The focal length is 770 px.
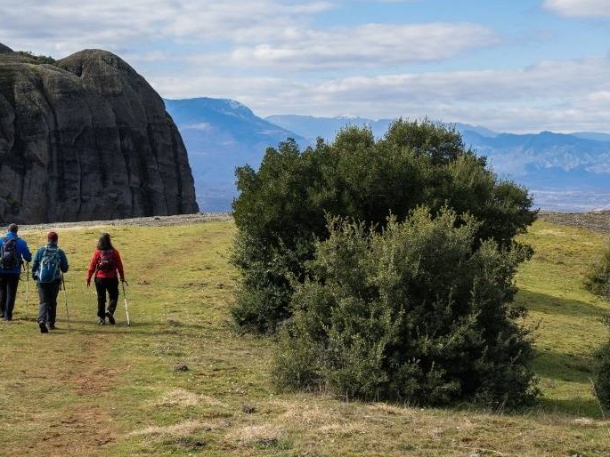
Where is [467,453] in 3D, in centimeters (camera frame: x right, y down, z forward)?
(245, 342, 1182)

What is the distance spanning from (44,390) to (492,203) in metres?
22.3

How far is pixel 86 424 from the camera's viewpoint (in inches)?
506

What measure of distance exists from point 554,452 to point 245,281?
47.4 feet

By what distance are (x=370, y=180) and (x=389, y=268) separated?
25.8 feet

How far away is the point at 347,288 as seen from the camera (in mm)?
17675

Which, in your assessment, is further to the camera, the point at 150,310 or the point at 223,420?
the point at 150,310

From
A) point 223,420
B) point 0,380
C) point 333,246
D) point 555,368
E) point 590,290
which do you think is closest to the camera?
point 223,420

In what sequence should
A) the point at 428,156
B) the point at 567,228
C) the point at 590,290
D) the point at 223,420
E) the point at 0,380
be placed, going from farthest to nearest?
the point at 567,228
the point at 590,290
the point at 428,156
the point at 0,380
the point at 223,420

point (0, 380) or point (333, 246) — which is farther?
point (333, 246)

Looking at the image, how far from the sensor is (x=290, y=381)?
55.7ft

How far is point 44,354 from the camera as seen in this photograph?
1835 cm

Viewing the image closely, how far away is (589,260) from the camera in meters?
50.9

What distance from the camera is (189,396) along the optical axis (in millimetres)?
14955

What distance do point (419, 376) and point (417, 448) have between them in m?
4.33

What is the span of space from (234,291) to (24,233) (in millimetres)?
28478

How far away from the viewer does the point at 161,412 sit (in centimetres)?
1372

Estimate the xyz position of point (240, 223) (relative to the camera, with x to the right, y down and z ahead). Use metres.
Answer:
(-2.13, -0.16, 25.47)

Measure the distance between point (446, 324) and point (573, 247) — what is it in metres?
40.6

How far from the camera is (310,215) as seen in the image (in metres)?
24.5

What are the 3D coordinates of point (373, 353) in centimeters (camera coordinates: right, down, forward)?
(142, 260, 1612)

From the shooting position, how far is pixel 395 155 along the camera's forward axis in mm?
26192

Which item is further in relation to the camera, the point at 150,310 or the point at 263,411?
the point at 150,310
